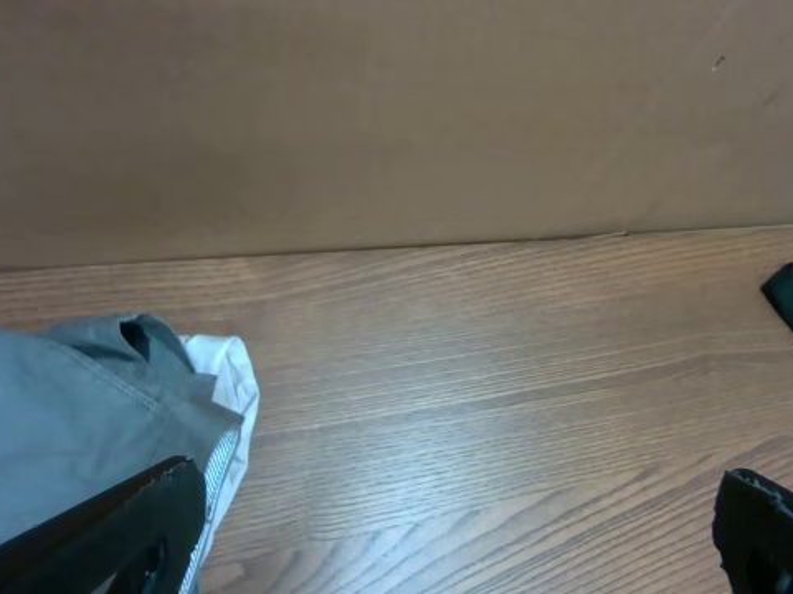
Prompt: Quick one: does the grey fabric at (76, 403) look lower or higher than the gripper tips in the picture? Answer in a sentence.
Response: In the picture, the grey fabric at (76, 403) appears higher than the gripper tips.

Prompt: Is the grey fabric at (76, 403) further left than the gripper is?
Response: Yes

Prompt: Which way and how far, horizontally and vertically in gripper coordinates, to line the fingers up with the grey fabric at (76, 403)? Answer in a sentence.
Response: Move 232mm left and 125mm down.

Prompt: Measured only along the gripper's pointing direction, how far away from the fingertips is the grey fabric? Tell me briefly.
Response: 188mm from the fingertips.

